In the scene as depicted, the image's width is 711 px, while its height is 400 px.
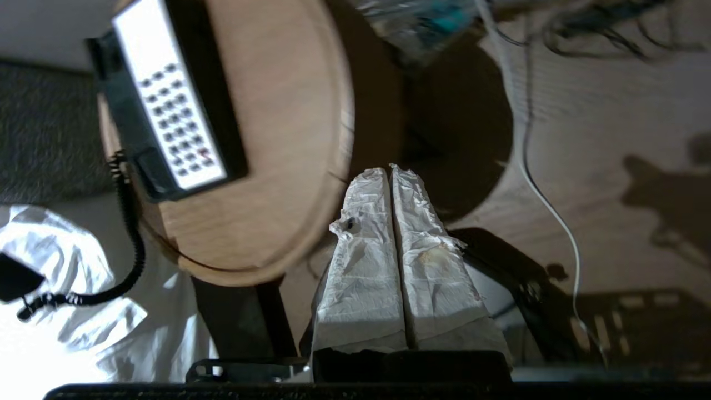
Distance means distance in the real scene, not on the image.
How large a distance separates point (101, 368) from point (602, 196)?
1100 millimetres

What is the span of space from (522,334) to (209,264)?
21.50 inches

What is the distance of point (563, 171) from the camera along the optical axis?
797 mm

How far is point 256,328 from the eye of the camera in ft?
3.48

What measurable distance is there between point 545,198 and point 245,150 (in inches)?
27.99

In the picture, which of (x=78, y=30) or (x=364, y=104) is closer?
(x=364, y=104)

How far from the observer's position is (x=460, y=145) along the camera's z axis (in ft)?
2.93

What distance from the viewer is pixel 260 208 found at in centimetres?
40.0

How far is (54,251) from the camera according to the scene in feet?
2.16

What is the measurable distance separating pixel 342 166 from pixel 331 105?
5.7cm

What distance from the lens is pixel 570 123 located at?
2.515 ft

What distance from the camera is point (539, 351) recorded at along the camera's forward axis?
62.8 cm

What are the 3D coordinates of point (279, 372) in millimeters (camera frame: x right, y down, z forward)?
(-128, 286, 593)

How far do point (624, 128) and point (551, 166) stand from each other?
0.15m

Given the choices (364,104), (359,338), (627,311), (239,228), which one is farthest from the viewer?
(627,311)

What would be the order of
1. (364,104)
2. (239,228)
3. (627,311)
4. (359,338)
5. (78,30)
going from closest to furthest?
(359,338), (364,104), (239,228), (78,30), (627,311)

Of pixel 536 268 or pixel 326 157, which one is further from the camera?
pixel 536 268

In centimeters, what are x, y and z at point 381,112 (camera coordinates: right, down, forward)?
(2.6, -9.4, 37.6)

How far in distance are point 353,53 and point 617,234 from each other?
764mm

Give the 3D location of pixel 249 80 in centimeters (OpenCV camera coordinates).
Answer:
(-11.3, -12.7, 37.4)

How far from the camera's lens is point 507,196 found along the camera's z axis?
2.839 feet

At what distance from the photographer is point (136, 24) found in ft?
1.19

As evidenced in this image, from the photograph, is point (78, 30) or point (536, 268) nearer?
point (78, 30)
